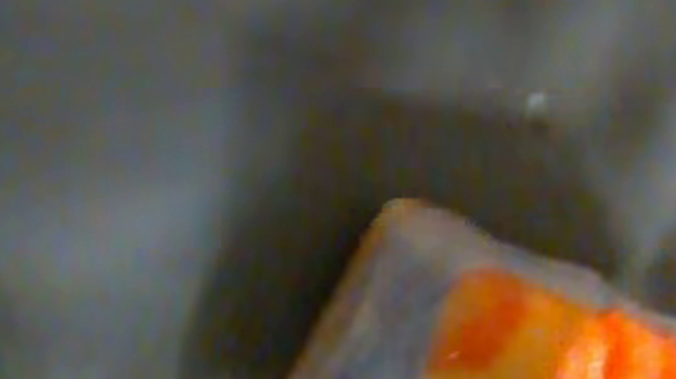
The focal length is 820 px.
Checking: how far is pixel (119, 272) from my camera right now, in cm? About 11 centimeters.
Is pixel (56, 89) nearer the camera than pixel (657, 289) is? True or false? true
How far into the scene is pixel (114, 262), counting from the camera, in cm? About 11 centimeters from the camera.
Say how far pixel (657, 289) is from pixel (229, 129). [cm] I get 8 centimeters.
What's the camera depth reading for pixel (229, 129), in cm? About 11 centimeters from the camera.
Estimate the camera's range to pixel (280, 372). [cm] Its depth is about 12 centimeters.
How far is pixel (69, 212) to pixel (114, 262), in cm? 1 centimeter or so.
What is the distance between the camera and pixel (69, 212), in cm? Looks like 11 centimeters.
